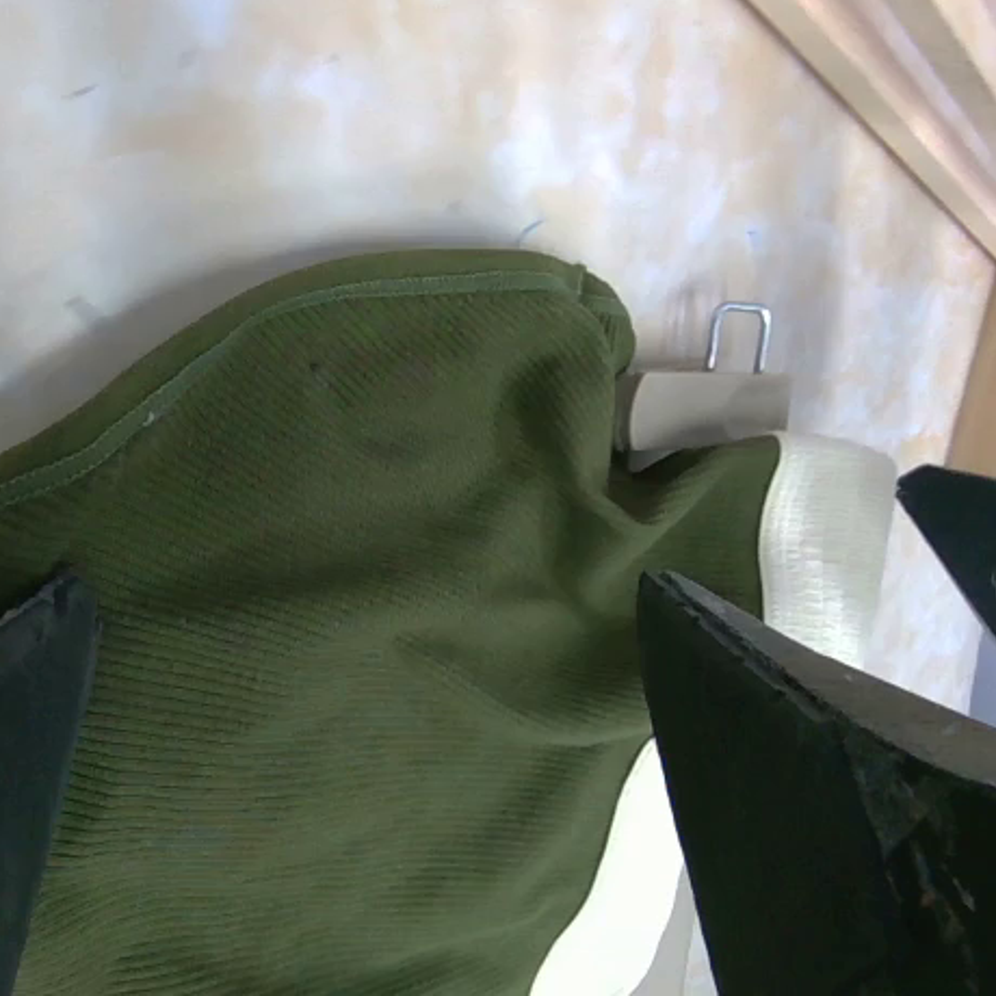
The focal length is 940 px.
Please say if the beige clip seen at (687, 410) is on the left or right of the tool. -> Should be right.
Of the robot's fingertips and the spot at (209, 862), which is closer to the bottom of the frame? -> The spot at (209, 862) is nearer the bottom of the frame than the robot's fingertips.
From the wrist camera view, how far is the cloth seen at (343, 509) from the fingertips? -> approx 3.6 centimeters
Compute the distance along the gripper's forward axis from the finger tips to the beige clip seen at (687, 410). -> Roughly 9.0 centimeters ahead of the tips.
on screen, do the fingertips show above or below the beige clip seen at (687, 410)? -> In the picture, the fingertips are below the beige clip seen at (687, 410).
